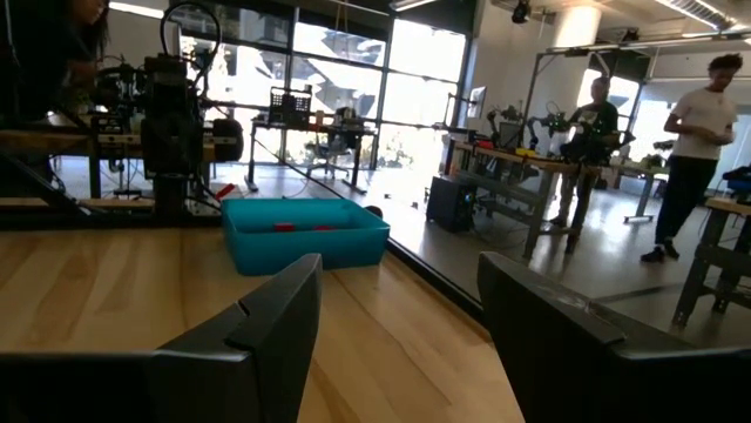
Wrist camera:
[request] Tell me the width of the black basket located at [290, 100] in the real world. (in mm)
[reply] 393 millimetres.
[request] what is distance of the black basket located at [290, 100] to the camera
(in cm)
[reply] 391.8 centimetres.
